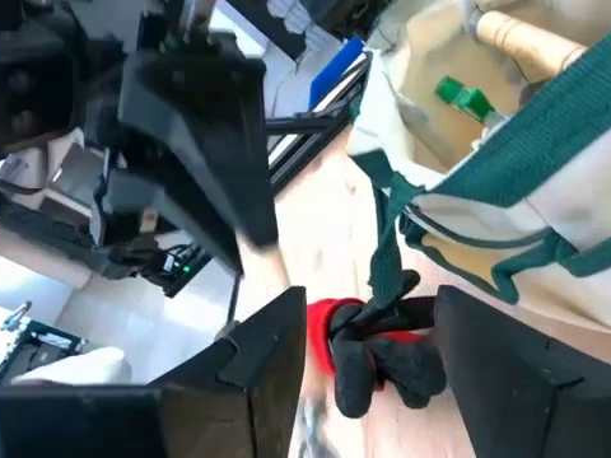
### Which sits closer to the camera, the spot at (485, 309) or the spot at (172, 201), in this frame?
Between the spot at (172, 201) and the spot at (485, 309), the nearer to the camera turns out to be the spot at (485, 309).

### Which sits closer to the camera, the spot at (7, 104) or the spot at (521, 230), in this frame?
Between the spot at (521, 230) and the spot at (7, 104), the nearer to the camera turns out to be the spot at (521, 230).

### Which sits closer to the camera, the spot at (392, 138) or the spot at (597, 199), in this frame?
Between the spot at (597, 199) and the spot at (392, 138), the nearer to the camera turns out to be the spot at (597, 199).

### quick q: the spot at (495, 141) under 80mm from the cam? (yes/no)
No

